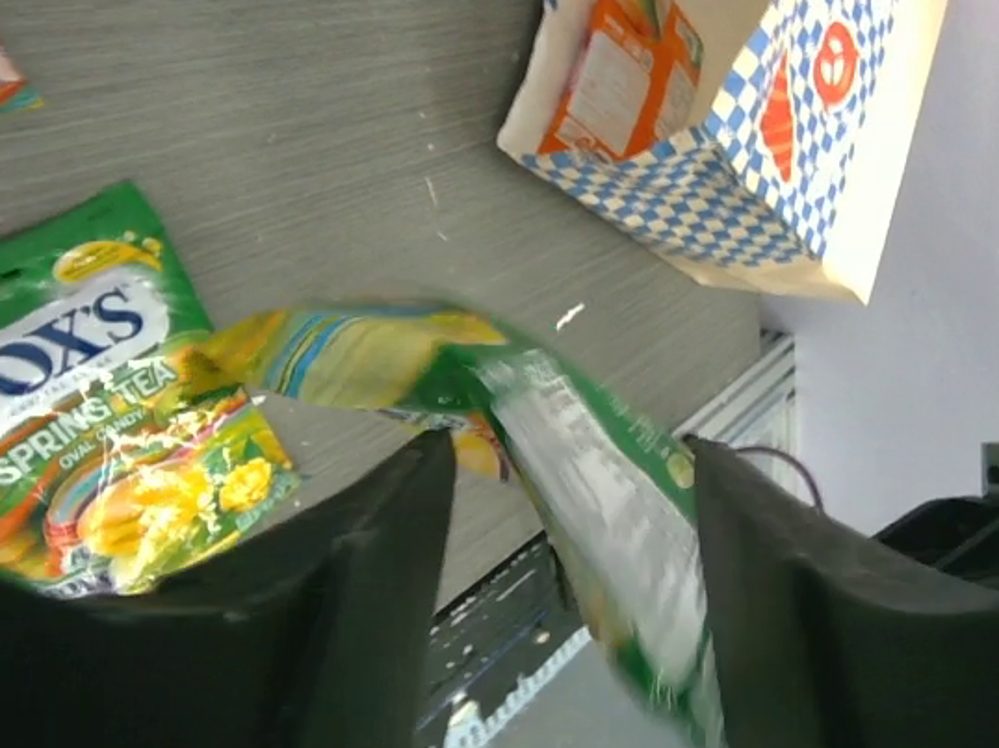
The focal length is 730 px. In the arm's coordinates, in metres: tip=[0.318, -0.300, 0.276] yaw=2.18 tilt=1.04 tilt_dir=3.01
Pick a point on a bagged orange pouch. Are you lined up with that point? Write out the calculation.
Bagged orange pouch: pixel (626, 64)
Going straight down, the gripper lands at: (143, 328)
Offset right in the image ≈ 0.309 m
Offset up in the image ≈ 0.150 m
Image right, in the arm's axes = (cos(yaw), sin(yaw)) = (cos(2.18), sin(2.18)) = (-0.572, 0.820)
Image up, in the arm's axes = (-sin(yaw), cos(yaw)) = (-0.820, -0.572)
Move = offset right × image right + offset up × image up = 0.309 × (-0.572, 0.820) + 0.150 × (-0.820, -0.572) = (-0.300, 0.168) m
Goal = tip + move = (0.318, -0.300) + (-0.300, 0.168) = (0.018, -0.132) m
Length of the move = √((-0.300)² + 0.168²) = 0.344 m
Lined up (within 0.02 m)? 0.344 ≥ 0.02, so no
